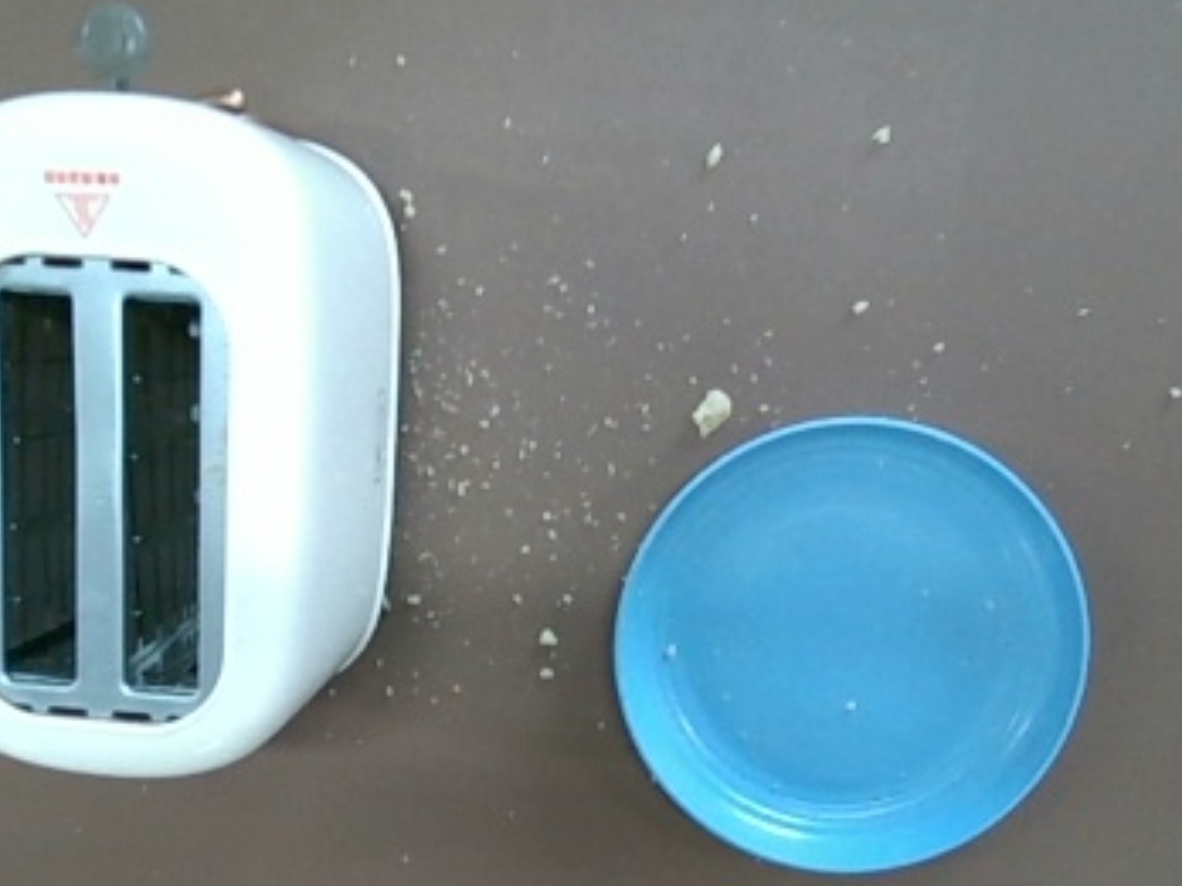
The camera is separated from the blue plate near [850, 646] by 57.0 centimetres.
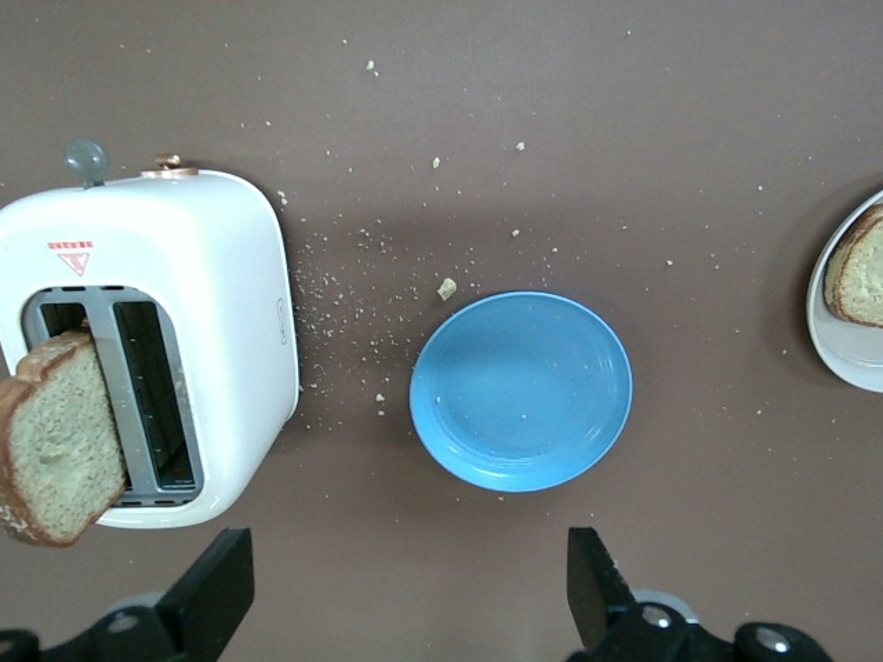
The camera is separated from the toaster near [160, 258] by 29.3 centimetres.
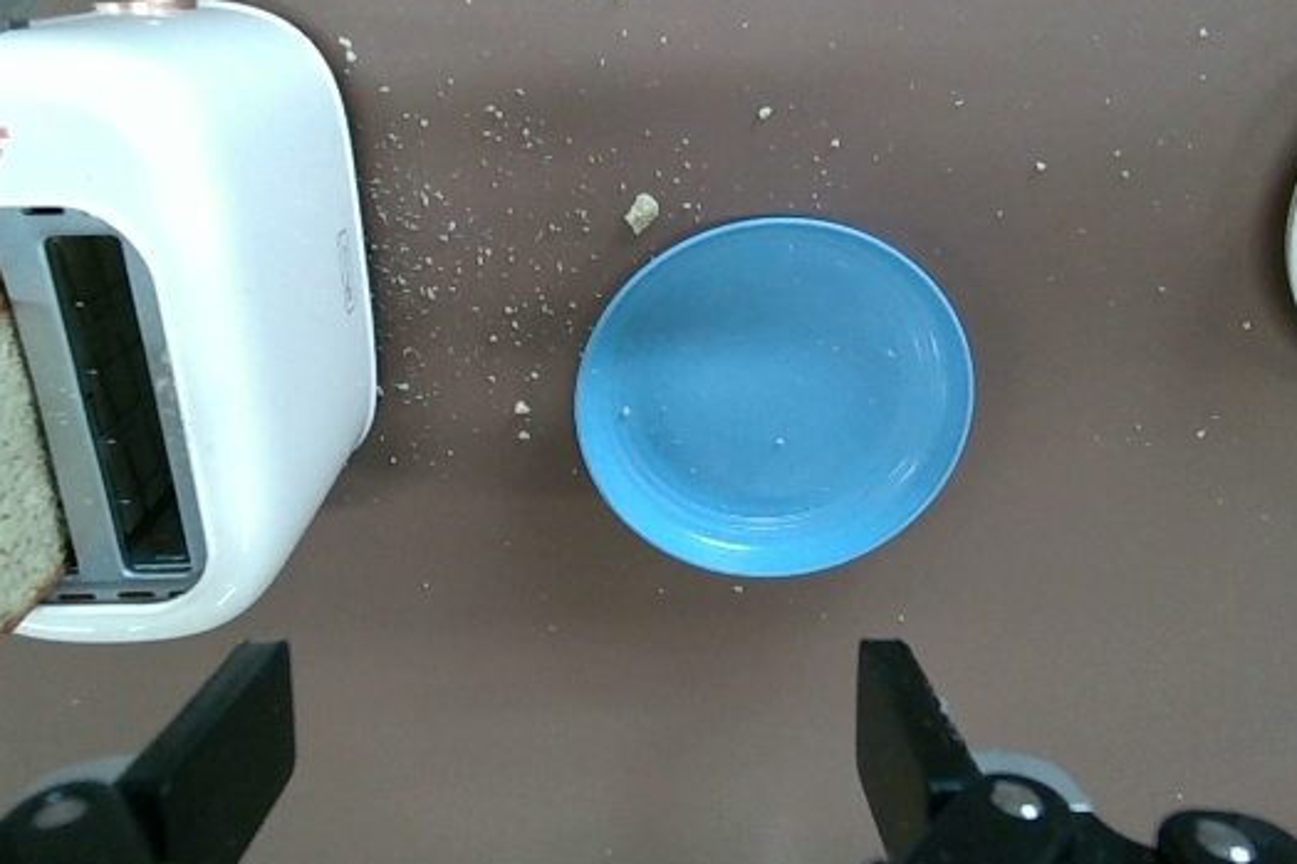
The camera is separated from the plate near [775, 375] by 48.8 centimetres.
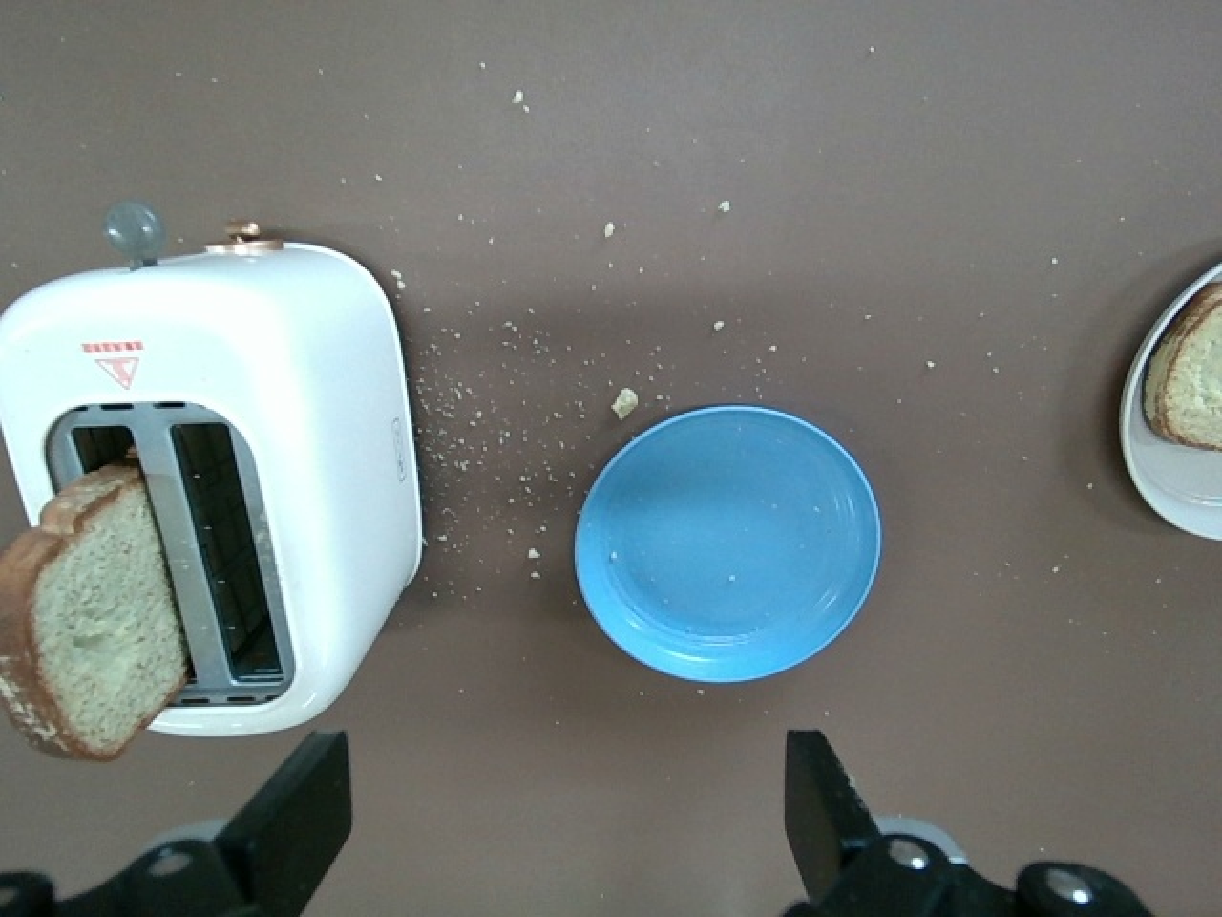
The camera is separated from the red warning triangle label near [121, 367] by 29.4 centimetres.
